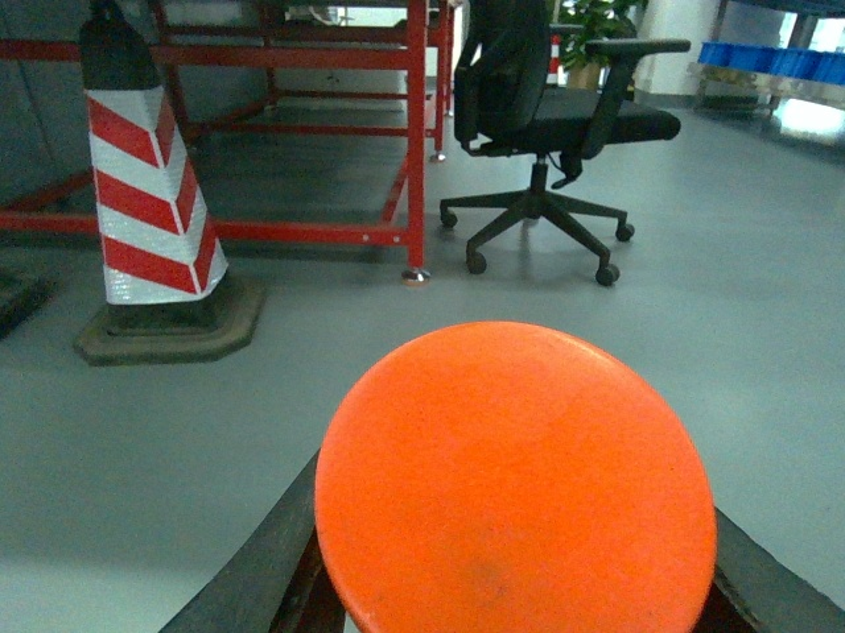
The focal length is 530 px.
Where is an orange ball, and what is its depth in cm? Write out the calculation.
Position in the image: (515, 489)
Edges: (316, 477), (707, 477)
Span in the image = 707 - 316 = 391 px
Physical span: about 4.8 cm
Depth = focal length * physical span / span in the image = 530 * 4.8 / 391 = 6.5 cm
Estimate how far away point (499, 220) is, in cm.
154.6
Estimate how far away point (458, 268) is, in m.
1.54
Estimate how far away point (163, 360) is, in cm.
111.4
